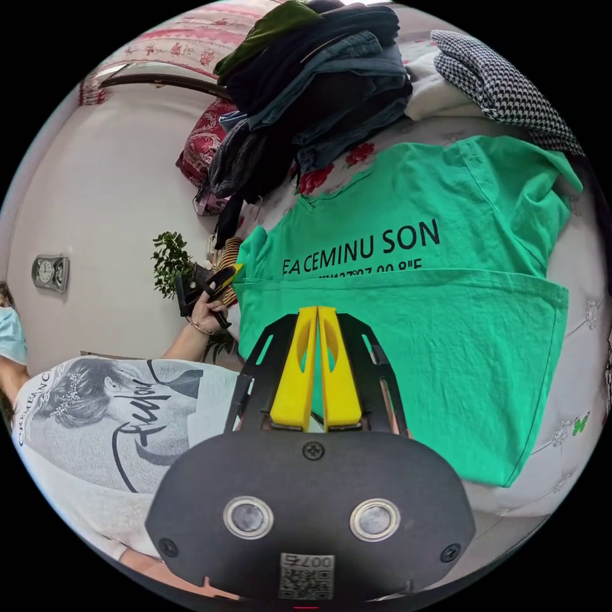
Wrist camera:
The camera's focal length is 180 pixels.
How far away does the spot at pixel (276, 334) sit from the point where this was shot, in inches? It's 3.8 inches away.
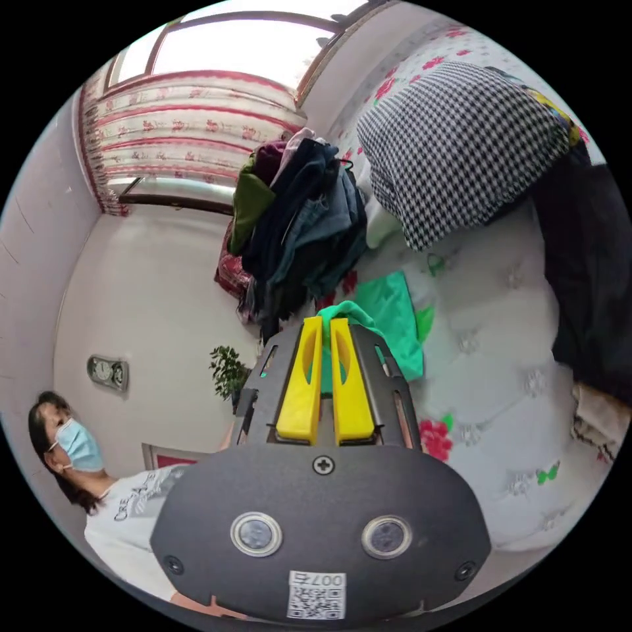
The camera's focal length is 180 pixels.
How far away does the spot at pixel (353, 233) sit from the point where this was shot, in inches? It's 16.7 inches away.
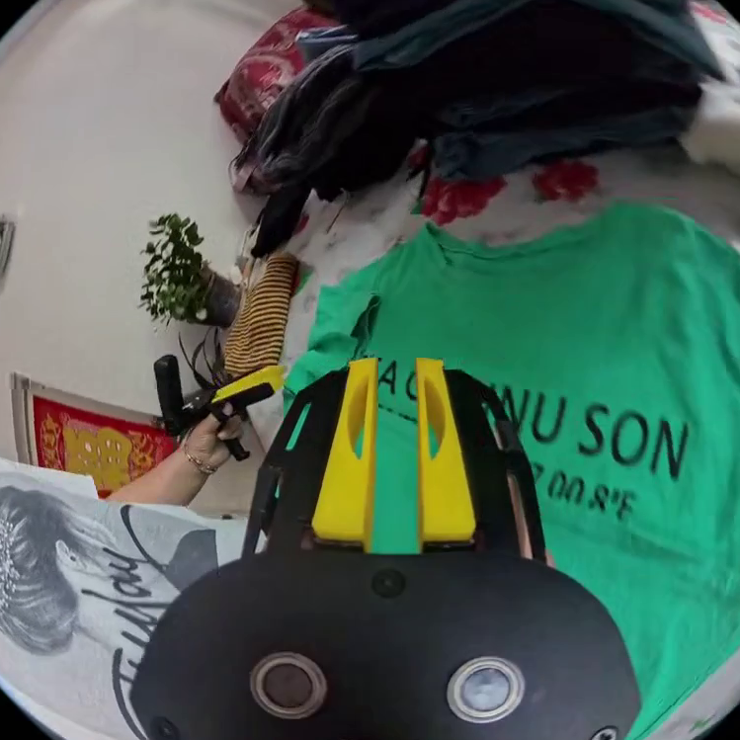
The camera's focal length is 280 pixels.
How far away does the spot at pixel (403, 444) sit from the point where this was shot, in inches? It's 10.6 inches away.
